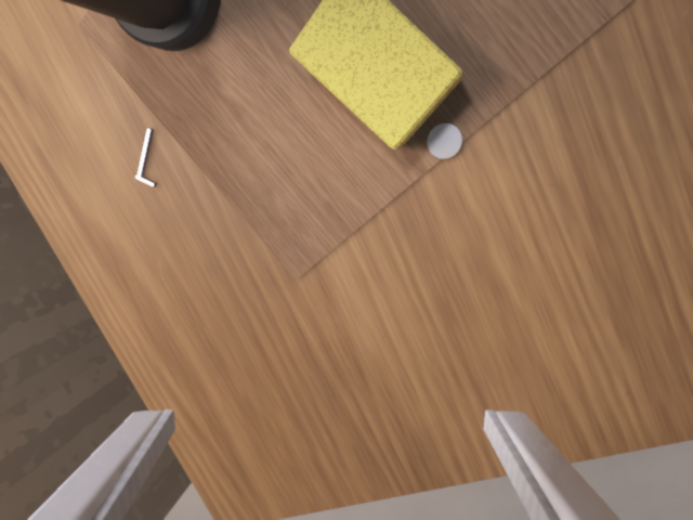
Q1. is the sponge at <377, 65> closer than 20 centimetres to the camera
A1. no

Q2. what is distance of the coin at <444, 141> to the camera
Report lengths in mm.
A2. 307 millimetres

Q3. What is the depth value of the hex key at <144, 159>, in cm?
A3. 37.2 centimetres

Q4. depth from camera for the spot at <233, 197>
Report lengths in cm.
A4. 36.2 centimetres

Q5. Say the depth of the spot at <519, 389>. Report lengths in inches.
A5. 13.8 inches

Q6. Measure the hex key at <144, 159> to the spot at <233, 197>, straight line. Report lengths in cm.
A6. 8.8 centimetres

